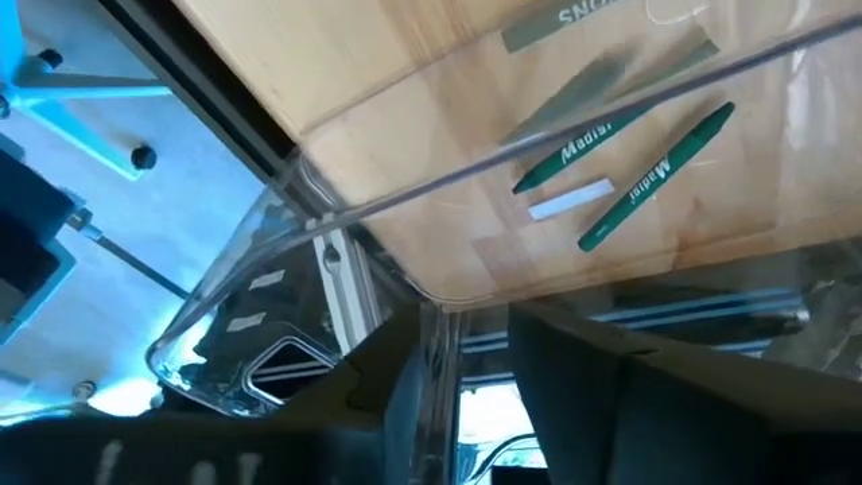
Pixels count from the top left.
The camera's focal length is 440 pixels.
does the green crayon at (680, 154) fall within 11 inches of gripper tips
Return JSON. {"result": true}
